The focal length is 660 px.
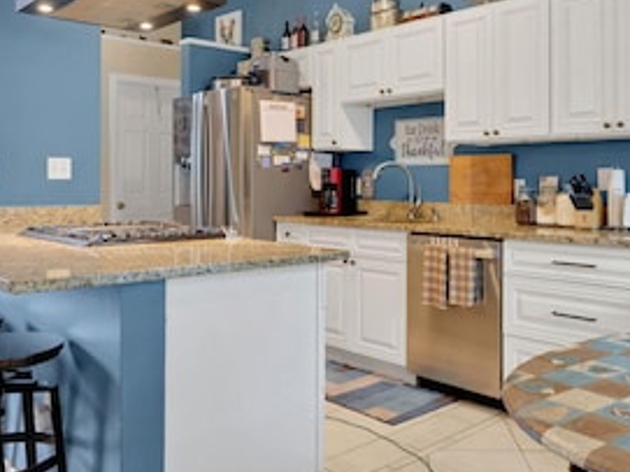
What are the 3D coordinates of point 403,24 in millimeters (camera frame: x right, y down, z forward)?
(578, -1360, 4073)

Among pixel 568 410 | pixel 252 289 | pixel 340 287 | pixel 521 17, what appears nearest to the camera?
pixel 568 410

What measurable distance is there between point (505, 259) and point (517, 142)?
3.00ft

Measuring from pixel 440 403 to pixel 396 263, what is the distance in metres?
0.80

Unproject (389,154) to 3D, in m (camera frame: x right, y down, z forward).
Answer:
(0.55, -0.58, 4.59)

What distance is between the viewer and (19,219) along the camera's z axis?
149 inches

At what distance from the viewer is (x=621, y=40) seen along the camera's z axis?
115 inches

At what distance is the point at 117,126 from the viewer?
20.7 feet

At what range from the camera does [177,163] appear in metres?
5.16

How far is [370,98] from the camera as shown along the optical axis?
4351 mm

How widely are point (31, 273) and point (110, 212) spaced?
456 centimetres

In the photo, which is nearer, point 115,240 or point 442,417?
point 115,240

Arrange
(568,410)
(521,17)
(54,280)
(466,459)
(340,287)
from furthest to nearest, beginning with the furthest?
1. (340,287)
2. (521,17)
3. (466,459)
4. (54,280)
5. (568,410)

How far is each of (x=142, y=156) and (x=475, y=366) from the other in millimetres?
4198

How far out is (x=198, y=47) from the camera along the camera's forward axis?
5.43m

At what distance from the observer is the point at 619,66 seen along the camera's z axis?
2937 millimetres

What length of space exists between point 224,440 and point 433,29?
2727 mm

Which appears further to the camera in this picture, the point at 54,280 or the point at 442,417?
the point at 442,417

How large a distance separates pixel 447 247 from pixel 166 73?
4.15 meters

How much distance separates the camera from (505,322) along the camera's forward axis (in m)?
3.20

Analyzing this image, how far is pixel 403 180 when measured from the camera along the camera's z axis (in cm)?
451

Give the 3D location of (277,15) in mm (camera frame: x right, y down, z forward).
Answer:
(-290, -1893, 5582)

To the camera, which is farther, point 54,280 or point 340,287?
point 340,287
